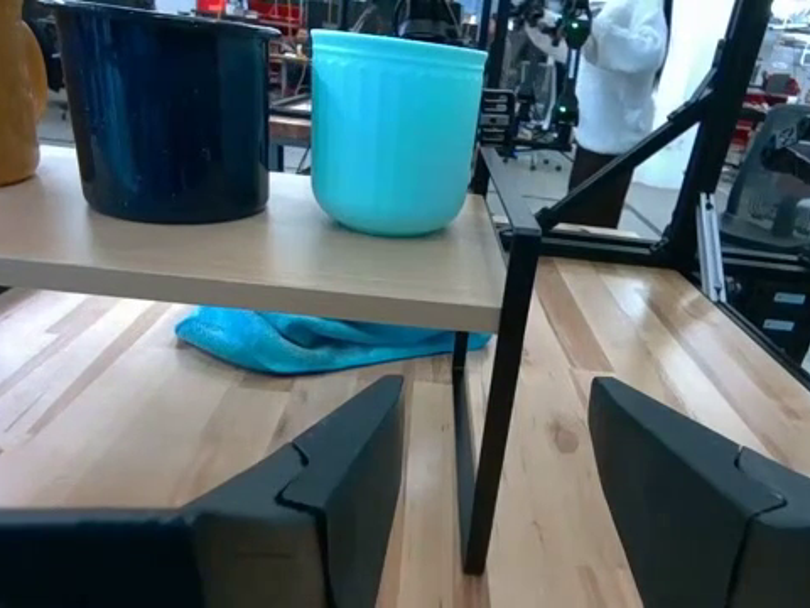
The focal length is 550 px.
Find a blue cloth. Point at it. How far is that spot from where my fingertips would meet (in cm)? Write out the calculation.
Where the fingertips would meet: pixel (508, 404), depth ≈ 11.0 cm
Blue cloth: pixel (275, 343), depth ≈ 44.0 cm
Forward = object depth − fingertip depth = 44.0 − 11.0 = 33.0 cm
Right of the fingertips ≈ -15.6 cm
Down from the fingertips ≈ 0.9 cm
Distance = √(forward² + right² + down²) = √(33.0² + (-15.6)² + 0.9²) = 36.5 cm
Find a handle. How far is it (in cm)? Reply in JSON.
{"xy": [32, 49], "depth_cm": 30.8}
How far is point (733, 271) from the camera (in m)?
0.794
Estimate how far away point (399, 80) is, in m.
0.244
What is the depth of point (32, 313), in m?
0.457
